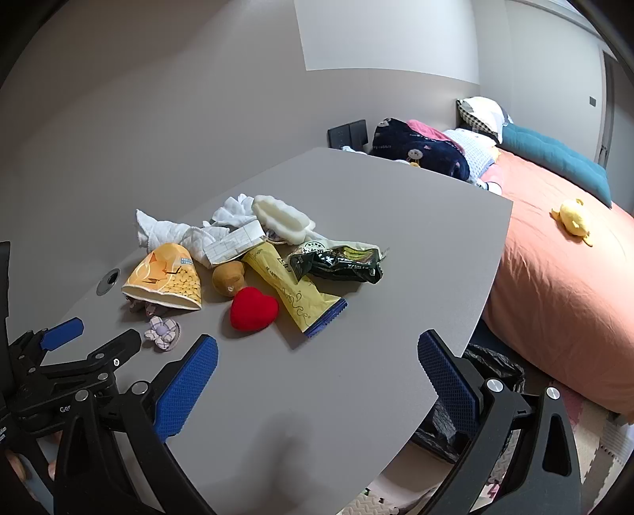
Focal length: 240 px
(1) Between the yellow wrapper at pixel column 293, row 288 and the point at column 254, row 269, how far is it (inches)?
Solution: 2.7
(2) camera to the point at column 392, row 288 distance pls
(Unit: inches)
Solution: 9.5
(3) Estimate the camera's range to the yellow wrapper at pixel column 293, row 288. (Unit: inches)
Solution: 8.7
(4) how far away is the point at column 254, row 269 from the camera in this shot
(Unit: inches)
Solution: 10.6
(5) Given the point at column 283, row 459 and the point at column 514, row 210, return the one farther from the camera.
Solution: point at column 514, row 210
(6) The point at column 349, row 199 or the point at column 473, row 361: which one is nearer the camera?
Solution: point at column 349, row 199
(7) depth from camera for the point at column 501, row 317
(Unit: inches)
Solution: 28.3
